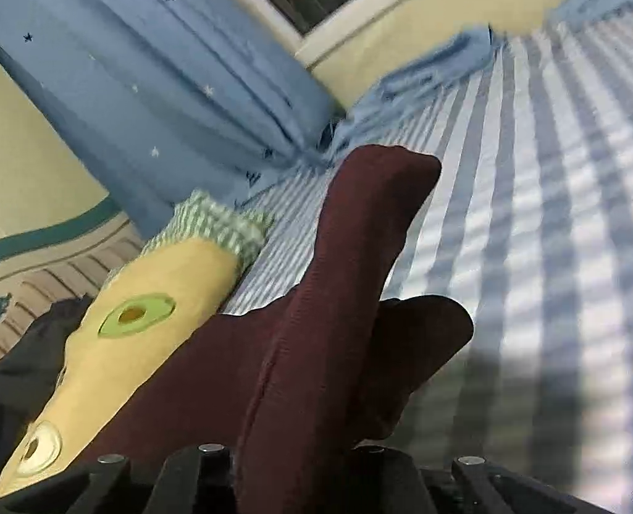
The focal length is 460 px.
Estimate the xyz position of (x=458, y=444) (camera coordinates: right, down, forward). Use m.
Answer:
(0.099, 0.125, 0.285)

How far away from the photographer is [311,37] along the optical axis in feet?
4.09

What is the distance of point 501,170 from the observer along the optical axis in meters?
0.55

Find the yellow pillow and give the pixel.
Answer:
[137,337]

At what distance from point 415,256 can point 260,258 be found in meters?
0.51

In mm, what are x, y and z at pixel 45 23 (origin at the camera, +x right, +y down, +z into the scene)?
(-928, -868, 1281)

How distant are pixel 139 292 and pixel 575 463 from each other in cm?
80.3

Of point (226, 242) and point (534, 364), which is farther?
point (226, 242)

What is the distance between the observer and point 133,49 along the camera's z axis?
125.3 centimetres

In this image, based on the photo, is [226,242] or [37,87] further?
[37,87]

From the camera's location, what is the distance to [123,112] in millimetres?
1472

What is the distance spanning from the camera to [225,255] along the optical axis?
0.95 meters

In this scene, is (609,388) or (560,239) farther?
(560,239)

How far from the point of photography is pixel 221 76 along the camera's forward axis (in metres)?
1.17

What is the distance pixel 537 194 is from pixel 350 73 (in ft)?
3.04

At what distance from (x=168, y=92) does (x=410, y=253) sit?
1093 millimetres

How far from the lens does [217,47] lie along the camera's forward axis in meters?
1.12

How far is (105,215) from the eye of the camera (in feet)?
5.38
